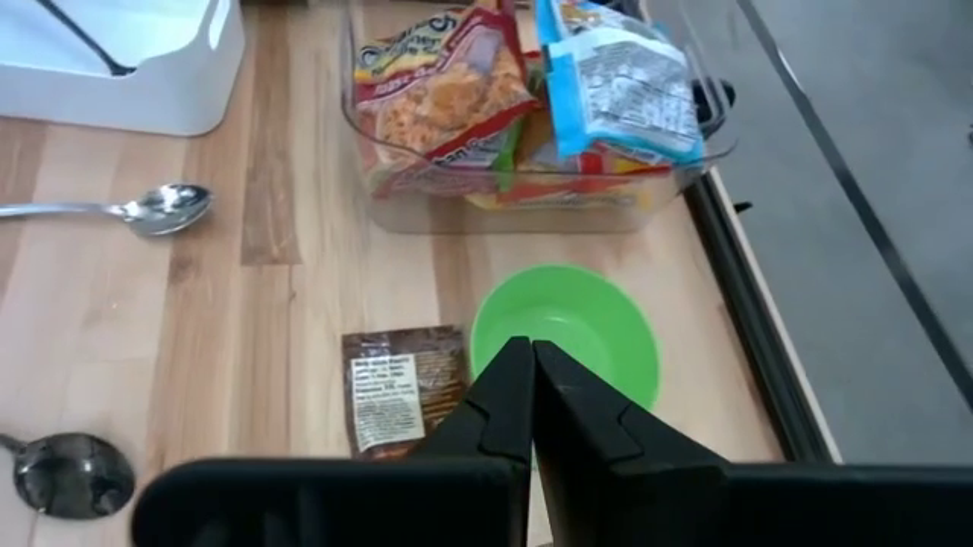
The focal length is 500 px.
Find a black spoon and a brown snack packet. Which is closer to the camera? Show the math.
Black spoon: at (72, 470), depth ≈ 25.5 cm
Brown snack packet: at (406, 371), depth ≈ 32.1 cm
Comparison: 25.5 < 32.1
Answer: black spoon
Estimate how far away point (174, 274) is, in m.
0.323
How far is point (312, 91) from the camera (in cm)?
41.4
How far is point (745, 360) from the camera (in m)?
0.372
